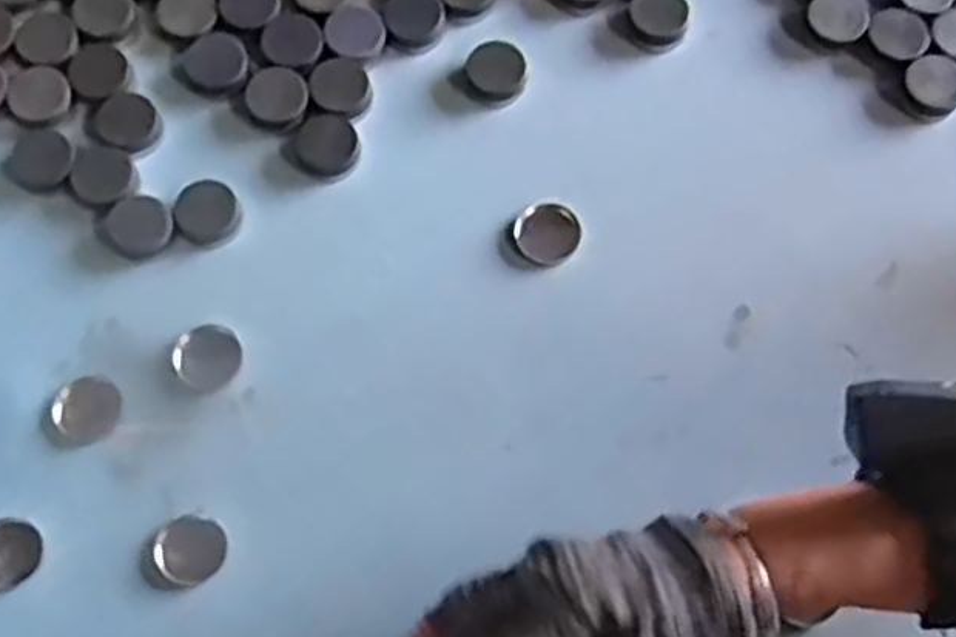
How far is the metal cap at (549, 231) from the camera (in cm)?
54.0
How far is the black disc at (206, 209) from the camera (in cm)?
53.9
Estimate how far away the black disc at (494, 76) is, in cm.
56.4
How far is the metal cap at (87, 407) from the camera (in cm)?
51.6
